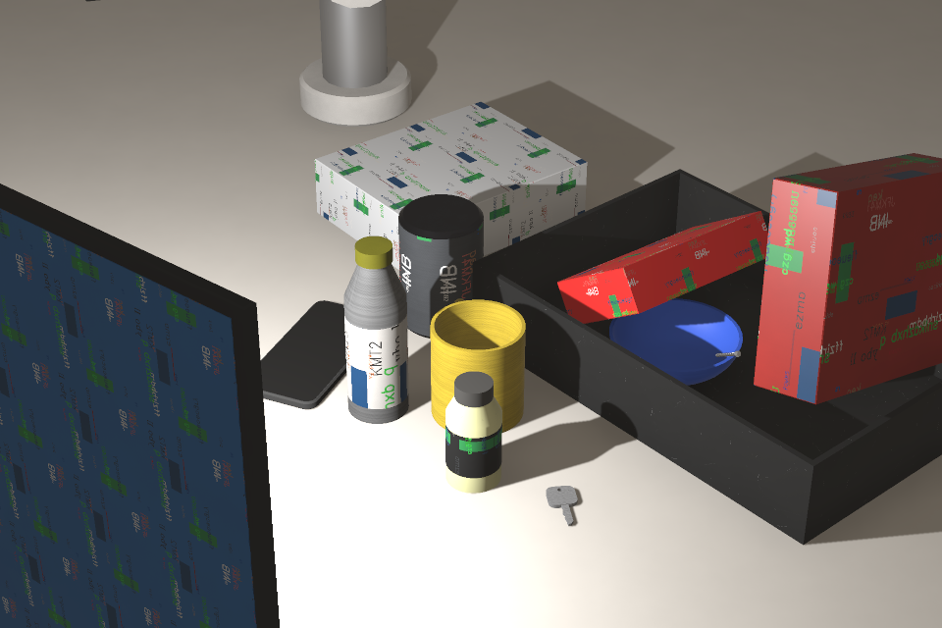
Tell me how far into the scene the box at <458, 164> sits, measured from the camera. (Unit: metres)
~1.75 m.

How far back from the lens is point <517, 299> (metres)?
~1.54 m.

Please tell me the depth of point <502, 240> as seen from the camera. (Unit: metres)
~1.73 m.

0.6 m: is the key at <562, 499> farther than that from the camera? Answer yes or no.
Yes.

Quick sanity check: the bottle at <376, 336> more than 3 m out from the camera? Answer yes or no.
No.

I want to know how far the box at <458, 164> is from the bottle at <376, 336>. (Unit: metres)
~0.35 m.

What is the direct line distance between the key at <562, 499> and point <665, 118> (metres)?
~0.68 m.

